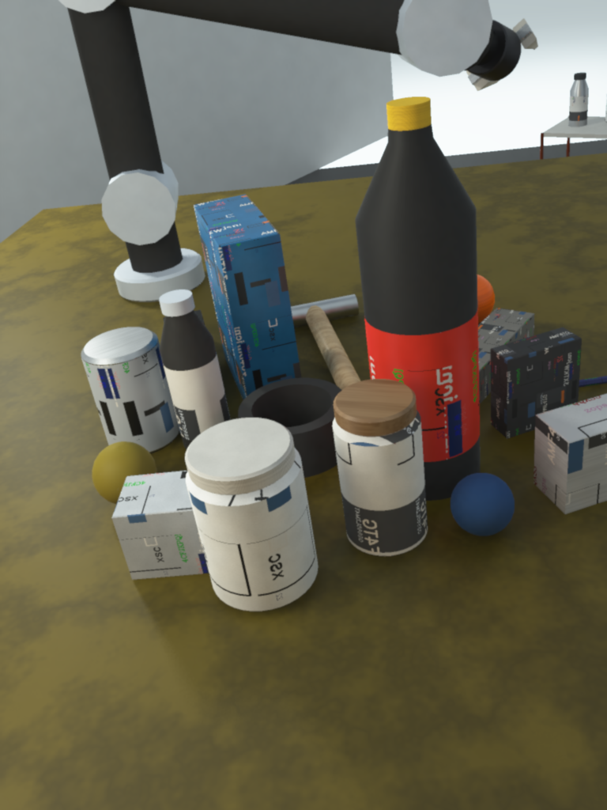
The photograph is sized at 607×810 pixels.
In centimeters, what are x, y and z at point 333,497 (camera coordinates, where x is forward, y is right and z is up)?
(67.2, 2.6, -8.0)

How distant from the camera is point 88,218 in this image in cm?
152.9

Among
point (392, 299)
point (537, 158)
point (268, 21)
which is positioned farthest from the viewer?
point (537, 158)

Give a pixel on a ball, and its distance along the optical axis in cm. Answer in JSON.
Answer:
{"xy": [120, 467], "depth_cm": 66.7}

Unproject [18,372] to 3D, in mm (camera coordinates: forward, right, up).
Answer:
(969, -357, 41)

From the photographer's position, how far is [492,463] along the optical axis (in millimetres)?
682

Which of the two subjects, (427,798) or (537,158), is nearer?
(427,798)

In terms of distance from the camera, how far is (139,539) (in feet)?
1.942

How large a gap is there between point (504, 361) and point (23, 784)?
48.2cm

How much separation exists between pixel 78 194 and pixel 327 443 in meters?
3.403

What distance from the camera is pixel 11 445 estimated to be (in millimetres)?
818

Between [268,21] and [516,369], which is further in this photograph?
[268,21]

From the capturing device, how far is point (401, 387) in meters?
0.565

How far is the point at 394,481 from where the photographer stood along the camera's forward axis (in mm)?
556

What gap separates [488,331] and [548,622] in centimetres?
36.8

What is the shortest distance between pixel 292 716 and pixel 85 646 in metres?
0.169

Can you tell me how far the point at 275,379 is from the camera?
78.3 centimetres

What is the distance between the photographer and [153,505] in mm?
587
